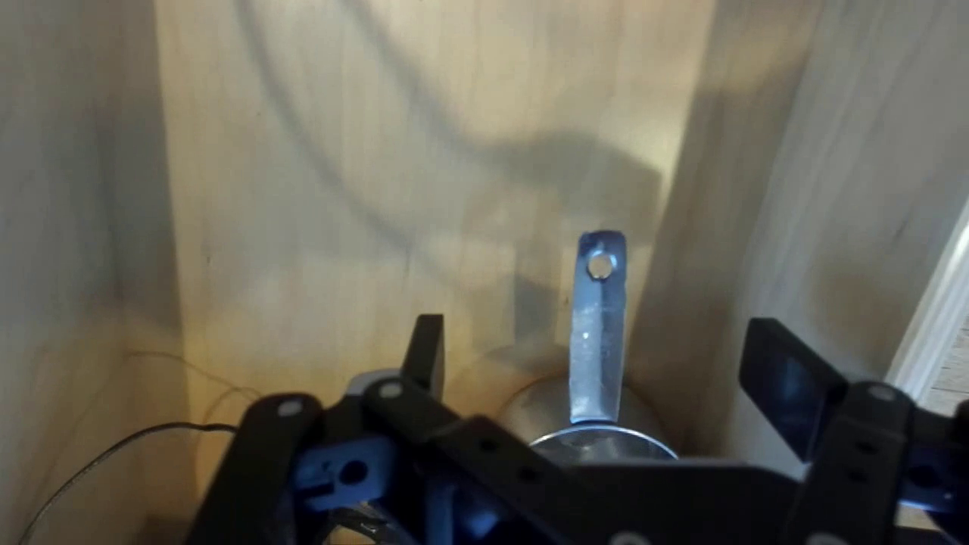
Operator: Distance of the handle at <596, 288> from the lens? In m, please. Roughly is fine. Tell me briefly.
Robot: The camera sees the handle at <596, 288> at a depth of 0.16 m.
